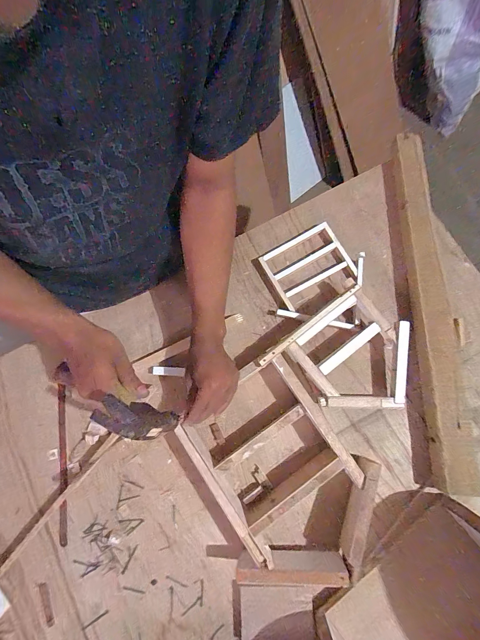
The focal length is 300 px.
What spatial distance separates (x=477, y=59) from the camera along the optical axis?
1.14 m

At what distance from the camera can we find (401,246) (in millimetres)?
586

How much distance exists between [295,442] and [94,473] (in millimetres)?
370

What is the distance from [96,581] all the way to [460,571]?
1.942 ft

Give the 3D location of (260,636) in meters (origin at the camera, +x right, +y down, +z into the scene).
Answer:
(0.033, 0.506, 0.479)

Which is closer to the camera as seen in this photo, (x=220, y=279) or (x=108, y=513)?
(x=220, y=279)

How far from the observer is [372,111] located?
1.20 metres

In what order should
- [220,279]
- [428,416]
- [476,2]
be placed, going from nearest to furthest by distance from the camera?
[220,279] → [428,416] → [476,2]

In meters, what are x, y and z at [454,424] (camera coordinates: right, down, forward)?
(0.360, 0.175, 0.503)

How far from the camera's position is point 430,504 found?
0.50 m

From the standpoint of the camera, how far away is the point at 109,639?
49.4 cm

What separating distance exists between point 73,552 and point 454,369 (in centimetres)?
74.0

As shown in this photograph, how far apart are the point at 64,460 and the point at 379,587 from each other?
1.887 ft

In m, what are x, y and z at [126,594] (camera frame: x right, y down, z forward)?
(-0.193, 0.465, 0.508)

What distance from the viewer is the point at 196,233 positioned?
44.5 cm

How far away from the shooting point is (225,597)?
502 mm

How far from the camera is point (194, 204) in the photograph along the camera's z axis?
0.43 meters

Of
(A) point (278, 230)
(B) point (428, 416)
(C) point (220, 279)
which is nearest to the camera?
(C) point (220, 279)

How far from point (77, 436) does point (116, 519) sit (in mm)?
163

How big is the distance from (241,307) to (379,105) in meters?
1.15

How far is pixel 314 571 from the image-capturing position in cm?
45.6

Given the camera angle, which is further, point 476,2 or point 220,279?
point 476,2
